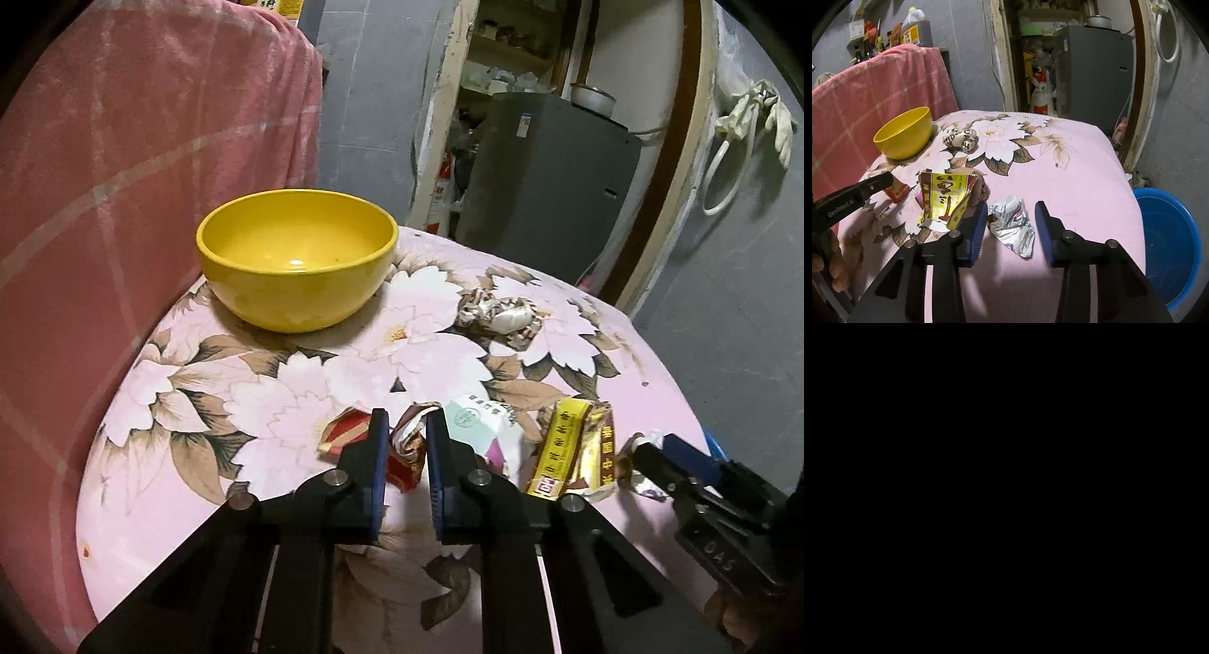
| pixel [457, 540] distance from lens (cm) | 6.4 |
| greater camera distance (pixel [300, 506], the crumpled red wrapper @ [407, 445]) | crumpled red wrapper @ [407, 445] |
| pixel [550, 243] camera range (cm) | 102.6 |
| camera proximity pixel [364, 582] vs pixel [368, 131] | pixel [364, 582] |
| distant one of pixel [238, 248], pixel [461, 157] | pixel [461, 157] |
| distance from pixel [368, 131] to the crumpled red wrapper @ [407, 445] (cm) | 57.5 |
